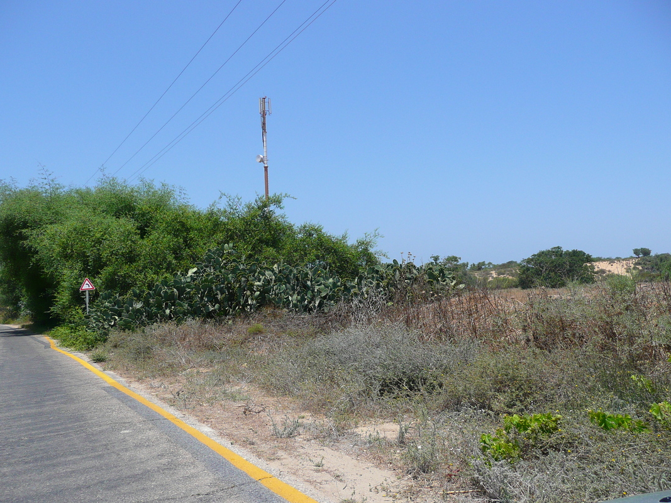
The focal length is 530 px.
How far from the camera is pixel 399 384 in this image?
25.3 ft

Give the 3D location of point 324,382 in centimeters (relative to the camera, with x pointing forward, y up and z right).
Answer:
(843, -208, -18)

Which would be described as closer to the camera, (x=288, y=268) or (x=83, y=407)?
(x=83, y=407)

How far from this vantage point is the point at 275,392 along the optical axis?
8710 mm

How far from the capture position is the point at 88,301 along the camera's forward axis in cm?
2208

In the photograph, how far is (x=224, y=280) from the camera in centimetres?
1599

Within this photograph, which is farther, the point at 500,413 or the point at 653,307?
the point at 653,307

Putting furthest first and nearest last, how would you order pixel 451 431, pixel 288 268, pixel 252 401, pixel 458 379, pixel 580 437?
1. pixel 288 268
2. pixel 252 401
3. pixel 458 379
4. pixel 451 431
5. pixel 580 437

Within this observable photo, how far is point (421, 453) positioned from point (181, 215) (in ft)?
60.5

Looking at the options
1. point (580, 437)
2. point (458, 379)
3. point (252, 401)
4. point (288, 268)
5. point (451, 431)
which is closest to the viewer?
point (580, 437)

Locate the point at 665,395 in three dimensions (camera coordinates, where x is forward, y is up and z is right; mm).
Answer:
(5046, -1375, 3143)

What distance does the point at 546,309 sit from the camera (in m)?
8.29

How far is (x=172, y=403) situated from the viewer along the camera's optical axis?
27.5 feet

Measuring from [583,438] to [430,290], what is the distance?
8407mm

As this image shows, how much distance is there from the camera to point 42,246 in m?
27.1

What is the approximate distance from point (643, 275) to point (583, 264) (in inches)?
84.1

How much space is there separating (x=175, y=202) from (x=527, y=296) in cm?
2434

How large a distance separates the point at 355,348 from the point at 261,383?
5.81 ft

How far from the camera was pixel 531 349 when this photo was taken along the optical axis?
7261mm

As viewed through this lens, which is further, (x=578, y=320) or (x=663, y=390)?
(x=578, y=320)

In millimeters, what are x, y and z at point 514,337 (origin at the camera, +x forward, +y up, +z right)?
(8408, -1370, 2827)

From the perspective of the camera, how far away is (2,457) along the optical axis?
5.86 metres

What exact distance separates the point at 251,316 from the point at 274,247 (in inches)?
241
